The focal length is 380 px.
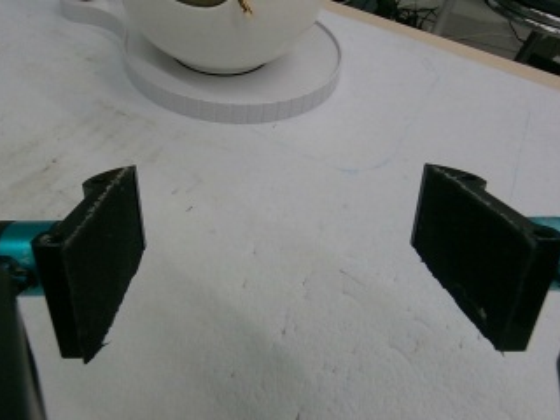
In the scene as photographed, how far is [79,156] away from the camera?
8.22 inches

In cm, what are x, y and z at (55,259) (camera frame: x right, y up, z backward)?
(-4.2, -0.9, -6.8)

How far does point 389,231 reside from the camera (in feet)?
0.674

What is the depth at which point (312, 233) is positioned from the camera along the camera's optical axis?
19.7cm

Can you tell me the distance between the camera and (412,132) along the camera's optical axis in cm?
26.5

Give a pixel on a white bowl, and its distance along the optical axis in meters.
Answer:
[223, 30], 0.208 meters

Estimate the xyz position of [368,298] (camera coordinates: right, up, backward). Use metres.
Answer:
(0.040, -0.041, -0.178)

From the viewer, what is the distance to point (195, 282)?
16.9cm

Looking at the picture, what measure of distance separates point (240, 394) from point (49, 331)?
0.264ft

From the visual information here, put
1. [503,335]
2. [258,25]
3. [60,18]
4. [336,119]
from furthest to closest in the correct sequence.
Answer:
1. [60,18]
2. [336,119]
3. [258,25]
4. [503,335]

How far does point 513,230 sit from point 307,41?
0.263m

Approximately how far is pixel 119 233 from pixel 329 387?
0.105 meters

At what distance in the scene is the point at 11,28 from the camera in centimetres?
29.1

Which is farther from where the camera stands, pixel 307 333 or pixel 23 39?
pixel 23 39

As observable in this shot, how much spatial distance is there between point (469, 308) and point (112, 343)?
0.417 ft

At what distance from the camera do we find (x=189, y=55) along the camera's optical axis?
22.6 centimetres

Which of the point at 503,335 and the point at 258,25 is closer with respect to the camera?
the point at 503,335

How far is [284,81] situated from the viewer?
26.1 cm
